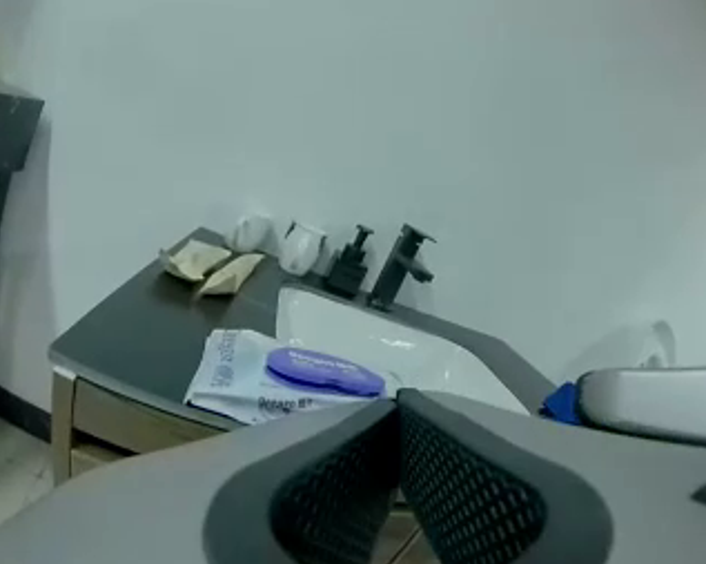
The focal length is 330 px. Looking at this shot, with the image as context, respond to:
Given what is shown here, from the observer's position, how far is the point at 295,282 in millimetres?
637

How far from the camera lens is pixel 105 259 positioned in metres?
0.641

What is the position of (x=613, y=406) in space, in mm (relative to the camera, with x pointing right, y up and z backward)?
(97, -51, -104)

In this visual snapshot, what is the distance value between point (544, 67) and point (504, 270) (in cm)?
51.9

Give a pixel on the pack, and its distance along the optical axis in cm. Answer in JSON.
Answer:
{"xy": [279, 384], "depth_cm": 27.7}

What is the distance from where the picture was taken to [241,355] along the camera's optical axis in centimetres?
29.7

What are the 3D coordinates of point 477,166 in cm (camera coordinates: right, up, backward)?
(27.9, 25.9, -69.0)

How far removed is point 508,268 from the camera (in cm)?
79.8

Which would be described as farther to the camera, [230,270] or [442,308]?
[442,308]

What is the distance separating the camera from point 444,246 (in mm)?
749

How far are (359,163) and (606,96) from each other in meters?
0.708

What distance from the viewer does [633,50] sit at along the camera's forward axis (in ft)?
2.034

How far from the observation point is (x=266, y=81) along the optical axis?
57.3 cm

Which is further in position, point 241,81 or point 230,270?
point 241,81

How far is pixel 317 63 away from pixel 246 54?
5.52 inches

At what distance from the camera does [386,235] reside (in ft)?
2.354

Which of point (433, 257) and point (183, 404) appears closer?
point (183, 404)

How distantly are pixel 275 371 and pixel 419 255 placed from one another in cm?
53.1
